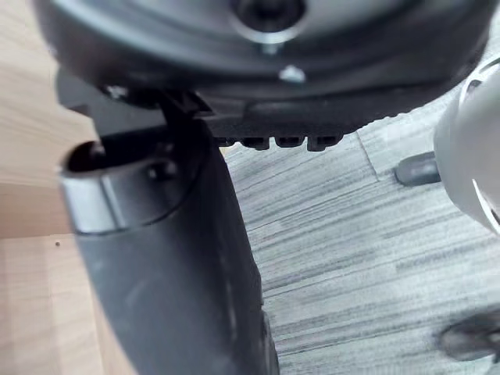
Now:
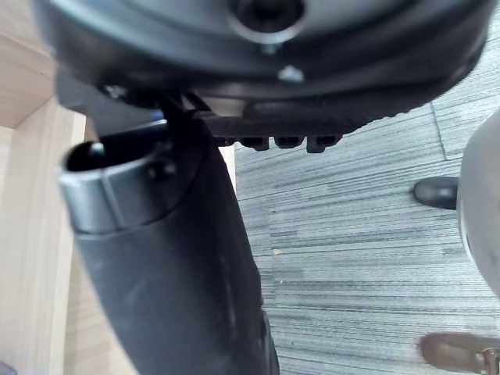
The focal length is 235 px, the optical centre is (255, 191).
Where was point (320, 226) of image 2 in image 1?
[281, 266]
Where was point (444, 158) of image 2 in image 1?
[377, 182]
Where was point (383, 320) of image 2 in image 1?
[359, 350]
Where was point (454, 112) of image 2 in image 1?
[375, 137]
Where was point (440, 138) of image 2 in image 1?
[368, 163]
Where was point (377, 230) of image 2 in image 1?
[334, 261]
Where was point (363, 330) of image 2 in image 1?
[344, 364]
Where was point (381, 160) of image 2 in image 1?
[322, 191]
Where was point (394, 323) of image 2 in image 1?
[370, 350]
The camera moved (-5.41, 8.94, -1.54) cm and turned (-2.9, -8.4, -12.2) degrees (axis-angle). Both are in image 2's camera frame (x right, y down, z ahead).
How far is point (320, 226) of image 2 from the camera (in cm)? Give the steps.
In image 1: (281, 266)
Lens distortion: small
With the camera's turn undone = (281, 266) rotated by (2.9, 8.4, 12.2) degrees = (300, 262)
Disparity in y = 262 - 226 = 36 px
Pixels from centre = 262 - 191 = 71 px
Depth = (focal length × move down - pixels from centre × move ahead) / disparity = (235 × 8.94 - 71 × (-1.54)) / 36 = (2100.9 - (-109.34)) / 36 = 2210.24 / 36 = 61.4 cm
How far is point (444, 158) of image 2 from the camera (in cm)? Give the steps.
In image 1: (377, 182)
Lens distortion: small
With the camera's turn undone = (377, 182) rotated by (2.9, 8.4, 12.2) degrees = (425, 201)
Disparity in y = 201 - 158 = 43 px
Pixels from centre = 201 - 191 = 10 px
Depth = (focal length × move down - pixels from centre × move ahead) / disparity = (235 × 8.94 - 10 × (-1.54)) / 43 = (2100.9 - (-15.4)) / 43 = 2116.3 / 43 = 49.2 cm
